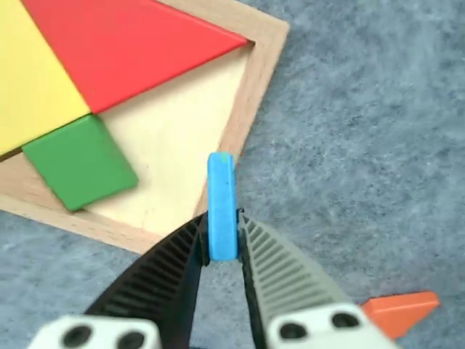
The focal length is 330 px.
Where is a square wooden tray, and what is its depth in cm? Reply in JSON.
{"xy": [252, 91], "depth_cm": 13.0}
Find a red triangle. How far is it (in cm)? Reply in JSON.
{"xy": [131, 47], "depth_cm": 12.4}
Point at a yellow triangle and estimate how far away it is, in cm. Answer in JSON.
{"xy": [33, 87], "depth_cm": 13.2}
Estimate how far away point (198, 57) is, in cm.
12.5
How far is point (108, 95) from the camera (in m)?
0.13
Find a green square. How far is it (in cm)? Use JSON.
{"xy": [80, 161], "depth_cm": 14.2}
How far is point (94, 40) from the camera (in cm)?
12.4
